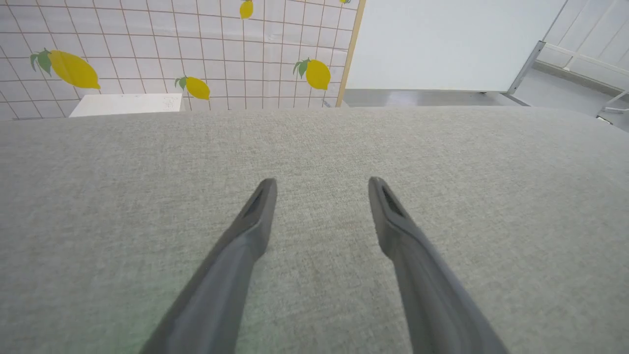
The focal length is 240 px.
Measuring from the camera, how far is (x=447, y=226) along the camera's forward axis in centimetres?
12.5

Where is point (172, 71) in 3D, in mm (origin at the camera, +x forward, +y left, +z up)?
(590, 353, 243)

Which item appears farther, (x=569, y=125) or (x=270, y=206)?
(x=569, y=125)

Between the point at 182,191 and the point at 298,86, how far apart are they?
656 millimetres

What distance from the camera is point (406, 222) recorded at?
80 mm

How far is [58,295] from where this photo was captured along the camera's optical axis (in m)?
0.076

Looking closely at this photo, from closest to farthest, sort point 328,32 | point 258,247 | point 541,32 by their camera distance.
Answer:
1. point 258,247
2. point 328,32
3. point 541,32

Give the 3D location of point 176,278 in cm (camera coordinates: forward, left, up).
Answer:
(8.7, 5.1, -4.1)

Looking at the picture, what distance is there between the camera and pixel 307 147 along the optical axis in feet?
0.547

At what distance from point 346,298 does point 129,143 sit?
154 mm

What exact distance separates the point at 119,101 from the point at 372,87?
0.884 m

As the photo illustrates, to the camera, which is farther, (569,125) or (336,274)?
(569,125)

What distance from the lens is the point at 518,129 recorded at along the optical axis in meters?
0.251

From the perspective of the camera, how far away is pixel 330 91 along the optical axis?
0.769 meters

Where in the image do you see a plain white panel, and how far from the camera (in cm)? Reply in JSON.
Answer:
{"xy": [442, 44], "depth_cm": 100.6}

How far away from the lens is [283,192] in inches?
5.05

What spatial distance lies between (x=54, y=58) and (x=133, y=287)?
0.710m

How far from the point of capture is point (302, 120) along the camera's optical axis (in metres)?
0.199
